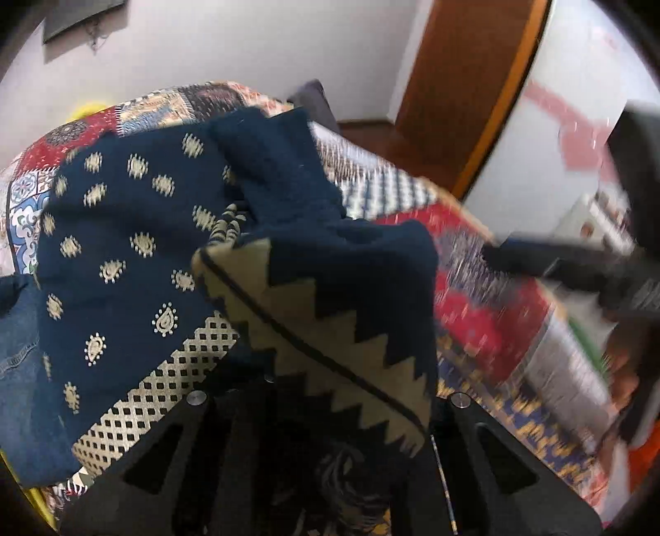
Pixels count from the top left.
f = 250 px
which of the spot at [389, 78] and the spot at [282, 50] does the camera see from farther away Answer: The spot at [389, 78] is more distant.
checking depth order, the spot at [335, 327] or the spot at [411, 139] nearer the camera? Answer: The spot at [335, 327] is closer to the camera.
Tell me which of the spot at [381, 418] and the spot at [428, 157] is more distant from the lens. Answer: That would be the spot at [428, 157].
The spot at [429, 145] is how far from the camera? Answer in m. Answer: The camera is 1.70 m from the spot at [429, 145].
